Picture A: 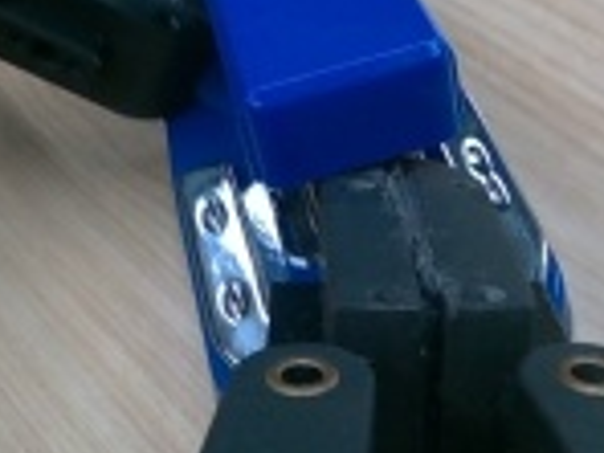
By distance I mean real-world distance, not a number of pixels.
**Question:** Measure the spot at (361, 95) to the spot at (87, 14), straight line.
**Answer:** Around 6.9 centimetres, point to point.

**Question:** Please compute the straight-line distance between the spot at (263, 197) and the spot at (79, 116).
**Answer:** ~7.0 centimetres

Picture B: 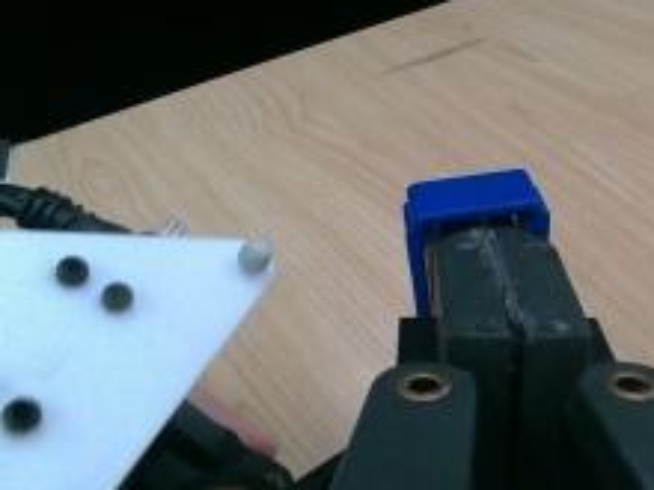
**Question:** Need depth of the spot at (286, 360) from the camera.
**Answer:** I'd say 26.5 centimetres.

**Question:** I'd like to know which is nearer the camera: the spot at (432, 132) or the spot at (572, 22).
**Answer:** The spot at (432, 132) sits closer.

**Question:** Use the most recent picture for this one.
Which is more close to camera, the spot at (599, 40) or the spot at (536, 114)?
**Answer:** The spot at (536, 114).

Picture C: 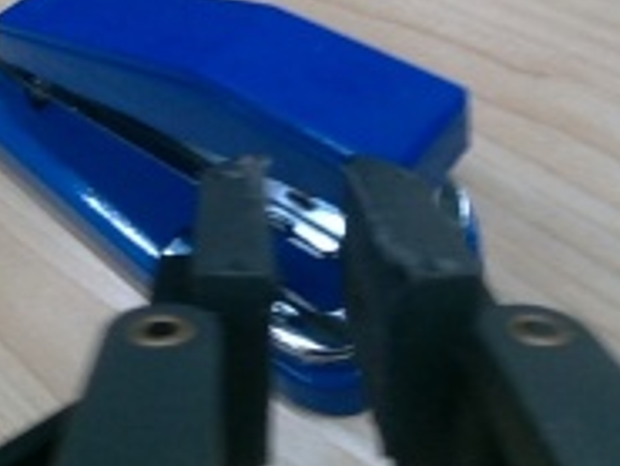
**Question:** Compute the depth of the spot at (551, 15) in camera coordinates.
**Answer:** Estimated at 21.1 centimetres.

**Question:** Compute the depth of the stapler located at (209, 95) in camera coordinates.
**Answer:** 10.9 centimetres, roughly.

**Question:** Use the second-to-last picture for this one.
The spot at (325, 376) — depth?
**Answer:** Depth: 25.6 centimetres.

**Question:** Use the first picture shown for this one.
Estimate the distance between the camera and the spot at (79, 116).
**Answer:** The spot at (79, 116) sits about 19.0 centimetres away.

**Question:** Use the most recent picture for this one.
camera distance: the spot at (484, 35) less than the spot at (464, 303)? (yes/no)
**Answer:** no

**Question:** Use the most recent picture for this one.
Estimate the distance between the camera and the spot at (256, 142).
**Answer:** 10.7 centimetres, roughly.

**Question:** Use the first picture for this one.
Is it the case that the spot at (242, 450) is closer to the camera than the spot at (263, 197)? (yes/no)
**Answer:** yes

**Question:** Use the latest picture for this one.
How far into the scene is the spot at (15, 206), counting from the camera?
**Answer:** 17.4 centimetres or so.

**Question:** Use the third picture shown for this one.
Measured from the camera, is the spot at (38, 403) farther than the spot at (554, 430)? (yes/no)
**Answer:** yes

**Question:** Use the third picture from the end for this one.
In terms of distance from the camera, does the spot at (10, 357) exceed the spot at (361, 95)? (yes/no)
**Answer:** yes

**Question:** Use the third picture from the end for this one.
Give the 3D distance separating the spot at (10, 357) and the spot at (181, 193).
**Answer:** They're about 4.1 centimetres apart.

